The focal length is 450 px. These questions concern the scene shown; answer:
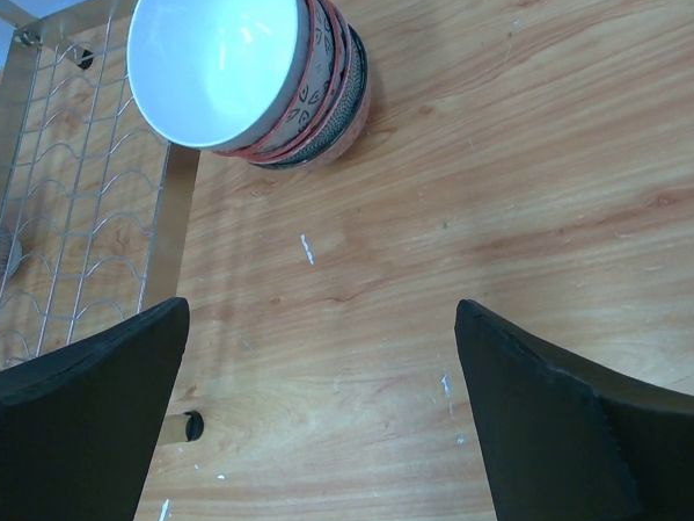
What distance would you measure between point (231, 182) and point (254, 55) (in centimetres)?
13.5

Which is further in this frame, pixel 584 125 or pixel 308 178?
pixel 308 178

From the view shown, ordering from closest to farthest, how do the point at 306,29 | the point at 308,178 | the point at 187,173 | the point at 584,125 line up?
the point at 306,29 → the point at 584,125 → the point at 187,173 → the point at 308,178

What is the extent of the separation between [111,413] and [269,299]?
257mm

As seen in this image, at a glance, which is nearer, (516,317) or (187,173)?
(516,317)

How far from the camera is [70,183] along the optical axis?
0.508 metres

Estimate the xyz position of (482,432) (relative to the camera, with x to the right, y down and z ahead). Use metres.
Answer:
(0.037, 0.047, 0.125)

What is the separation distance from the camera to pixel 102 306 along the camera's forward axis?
0.444m

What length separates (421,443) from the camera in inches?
11.30

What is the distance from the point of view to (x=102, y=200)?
47.6 cm

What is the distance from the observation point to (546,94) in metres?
0.292

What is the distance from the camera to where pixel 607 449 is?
68mm

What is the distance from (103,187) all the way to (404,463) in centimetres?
41.1

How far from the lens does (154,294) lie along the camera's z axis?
1.043ft

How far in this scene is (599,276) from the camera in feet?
0.853

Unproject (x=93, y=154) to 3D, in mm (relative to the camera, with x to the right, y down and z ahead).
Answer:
(-287, -119, 499)

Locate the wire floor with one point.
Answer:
(77,174)

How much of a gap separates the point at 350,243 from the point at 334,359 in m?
0.085
